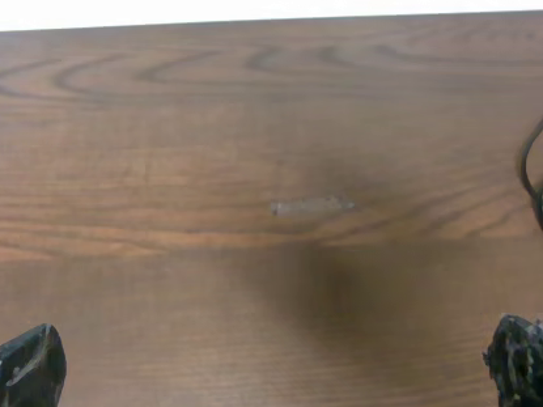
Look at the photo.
> Say the depth of the point at x=210, y=361.
Around 0.343 meters.
> The point at x=335, y=386 — depth?
Around 0.333 meters.
> If you measured from the camera, would the point at x=238, y=71 or the point at x=170, y=295 be closer?
The point at x=170, y=295.
> What depth does the camera see the point at x=350, y=261 at?
Around 0.391 meters.
> So how far away from us is the point at x=463, y=241 in this picture?
Around 0.403 meters.
> At what distance from the camera does the point at x=3, y=261 appear?
Around 0.389 meters.
